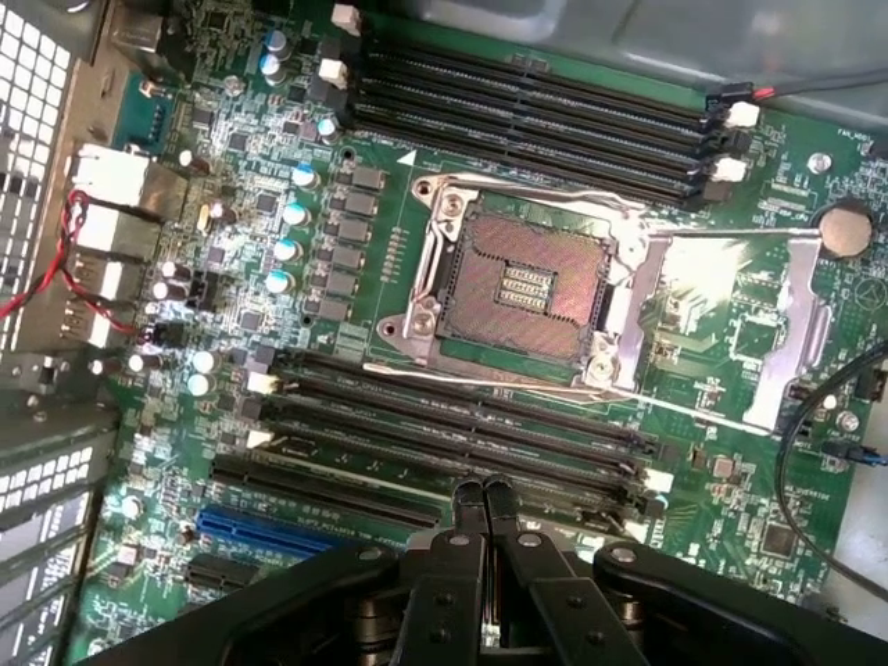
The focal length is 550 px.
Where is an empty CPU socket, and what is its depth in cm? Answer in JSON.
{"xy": [527, 283], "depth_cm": 21.1}
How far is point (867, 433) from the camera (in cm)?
20.8
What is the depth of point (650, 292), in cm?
19.7
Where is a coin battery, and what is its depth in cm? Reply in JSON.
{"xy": [844, 231], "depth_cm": 20.4}
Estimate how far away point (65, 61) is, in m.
0.17
